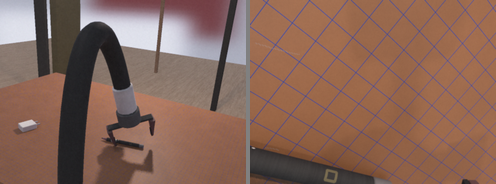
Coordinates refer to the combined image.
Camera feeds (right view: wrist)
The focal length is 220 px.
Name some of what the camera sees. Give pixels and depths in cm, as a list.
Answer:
- marker (304, 170): 10.7 cm

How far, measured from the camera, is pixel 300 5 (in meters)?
0.092

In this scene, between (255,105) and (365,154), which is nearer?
(255,105)

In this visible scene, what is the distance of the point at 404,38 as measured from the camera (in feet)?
0.357

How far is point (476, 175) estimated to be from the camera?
0.156 metres

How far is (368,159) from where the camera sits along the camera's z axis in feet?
0.417

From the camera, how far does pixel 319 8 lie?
3.72 inches

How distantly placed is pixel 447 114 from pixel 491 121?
34 mm

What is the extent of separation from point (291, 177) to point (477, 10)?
0.124 meters

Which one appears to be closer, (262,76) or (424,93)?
(262,76)

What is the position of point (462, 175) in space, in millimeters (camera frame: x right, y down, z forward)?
(61, 57, 152)

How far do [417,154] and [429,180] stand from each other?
0.025m

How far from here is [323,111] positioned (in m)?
0.110

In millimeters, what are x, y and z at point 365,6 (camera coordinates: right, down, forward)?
(-3, -38, 99)

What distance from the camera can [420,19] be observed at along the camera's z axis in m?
0.108

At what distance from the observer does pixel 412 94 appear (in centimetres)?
12.0

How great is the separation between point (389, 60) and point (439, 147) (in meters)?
0.067
